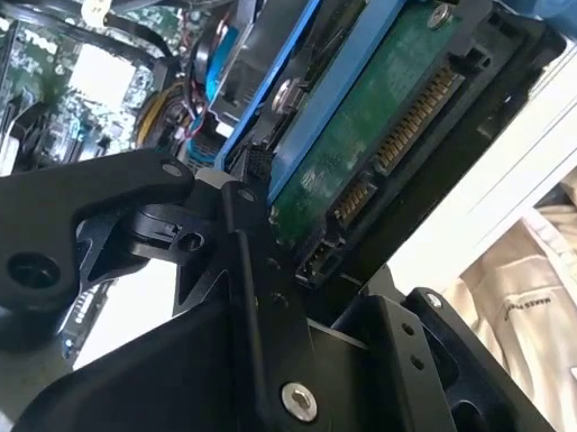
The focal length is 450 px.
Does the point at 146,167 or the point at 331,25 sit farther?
the point at 331,25

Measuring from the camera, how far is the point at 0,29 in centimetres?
32.9

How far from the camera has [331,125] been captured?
0.12 m

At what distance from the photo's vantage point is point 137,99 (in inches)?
15.11

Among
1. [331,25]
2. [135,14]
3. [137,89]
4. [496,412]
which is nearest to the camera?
[496,412]

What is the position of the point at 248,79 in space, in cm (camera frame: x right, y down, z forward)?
(-2.3, -7.8, 25.1)

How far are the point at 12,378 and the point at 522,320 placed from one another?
670 millimetres

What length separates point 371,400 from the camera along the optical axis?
8.2 centimetres

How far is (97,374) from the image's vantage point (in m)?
0.06

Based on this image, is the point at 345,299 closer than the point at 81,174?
No

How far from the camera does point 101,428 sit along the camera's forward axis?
54 mm

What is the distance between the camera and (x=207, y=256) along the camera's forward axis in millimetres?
108

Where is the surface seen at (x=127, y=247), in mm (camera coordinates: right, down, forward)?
(-37, 7, 100)

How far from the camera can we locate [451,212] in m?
0.49

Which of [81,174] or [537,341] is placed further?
[537,341]

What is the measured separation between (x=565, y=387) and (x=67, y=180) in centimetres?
64.1

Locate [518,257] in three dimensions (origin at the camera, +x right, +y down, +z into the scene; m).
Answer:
(0.340, 0.061, 0.671)

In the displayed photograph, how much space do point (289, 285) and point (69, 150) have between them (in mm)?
388

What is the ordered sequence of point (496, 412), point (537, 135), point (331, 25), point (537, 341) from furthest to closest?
point (537, 341)
point (537, 135)
point (331, 25)
point (496, 412)

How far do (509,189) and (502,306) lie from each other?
9.28 inches

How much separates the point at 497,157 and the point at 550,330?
28.4 centimetres

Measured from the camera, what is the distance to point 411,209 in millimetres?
99
